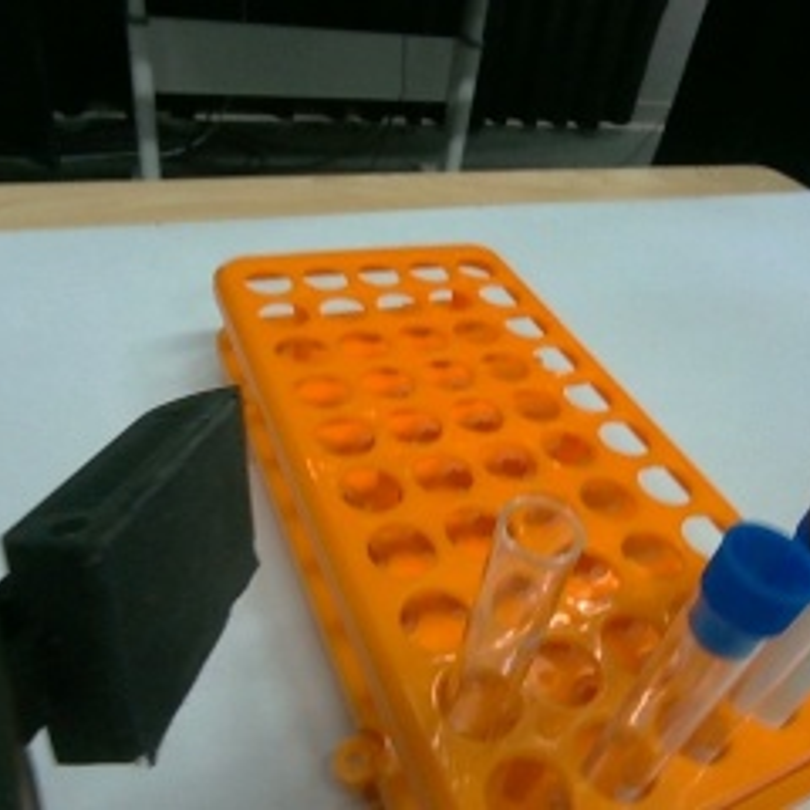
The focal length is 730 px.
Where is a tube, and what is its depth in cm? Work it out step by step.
Position in the image: (538, 548)
Opposite edges: (475, 607), (543, 627)
Span in pixels = √((543 - 475)² + (627 - 607)²) = 71 px
Physical span ≈ 1.3 cm
Distance = focal length · physical span / span in pixels = 730 · 1.3 / 71 = 13.4 cm
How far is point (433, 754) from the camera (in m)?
0.150
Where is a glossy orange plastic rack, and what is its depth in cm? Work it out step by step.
Position in the image: (437, 406)
Opposite edges: (301, 567), (688, 460)
Span in pixels = √((688 - 301)² + (567 - 460)²) = 402 px
Physical span ≈ 12.7 cm
Distance = focal length · physical span / span in pixels = 730 · 12.7 / 402 = 23.1 cm
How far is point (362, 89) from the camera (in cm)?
172.7
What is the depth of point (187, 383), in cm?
29.6
